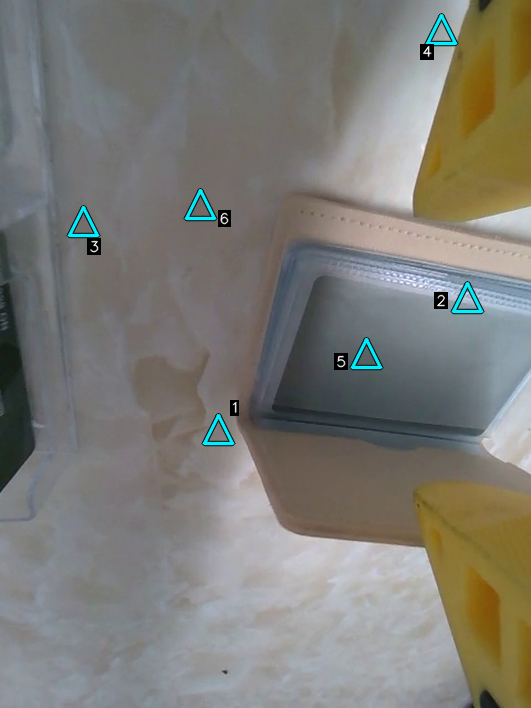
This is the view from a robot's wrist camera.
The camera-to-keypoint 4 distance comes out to eleven centimetres.
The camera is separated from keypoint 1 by seventeen centimetres.
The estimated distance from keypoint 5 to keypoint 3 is ten centimetres.
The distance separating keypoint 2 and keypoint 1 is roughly ten centimetres.
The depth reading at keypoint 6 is twelve centimetres.
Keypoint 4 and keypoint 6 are seven centimetres apart.
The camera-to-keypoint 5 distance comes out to fifteen centimetres.
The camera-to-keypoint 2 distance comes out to fourteen centimetres.
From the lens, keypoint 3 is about twelve centimetres away.
